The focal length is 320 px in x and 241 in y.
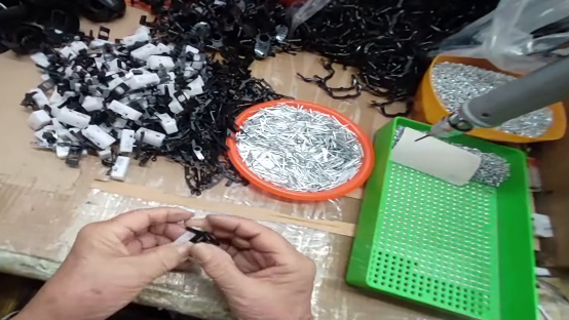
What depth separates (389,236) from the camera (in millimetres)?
363

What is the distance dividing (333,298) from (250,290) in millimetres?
125

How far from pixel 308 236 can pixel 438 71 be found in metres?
0.302

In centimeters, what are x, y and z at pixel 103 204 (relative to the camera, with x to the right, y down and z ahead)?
(-17.4, 5.7, 27.6)

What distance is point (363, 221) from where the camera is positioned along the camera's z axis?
14.06 inches

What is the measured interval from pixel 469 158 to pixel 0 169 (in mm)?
503

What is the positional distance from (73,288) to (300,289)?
0.156 meters

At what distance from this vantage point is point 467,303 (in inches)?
14.08

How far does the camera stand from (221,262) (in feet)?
0.740

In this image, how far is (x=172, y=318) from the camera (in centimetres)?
33.2

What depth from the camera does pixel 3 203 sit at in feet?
0.783

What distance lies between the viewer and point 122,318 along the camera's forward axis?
302 millimetres

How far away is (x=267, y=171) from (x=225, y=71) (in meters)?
0.179

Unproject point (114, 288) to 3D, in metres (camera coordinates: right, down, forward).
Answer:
(-0.105, 0.110, 0.177)

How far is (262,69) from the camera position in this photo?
1.463 ft

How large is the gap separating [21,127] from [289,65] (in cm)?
35.2

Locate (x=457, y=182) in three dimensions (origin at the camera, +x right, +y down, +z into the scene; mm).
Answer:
(177, 35, 434)

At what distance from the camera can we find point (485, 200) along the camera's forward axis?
441 mm
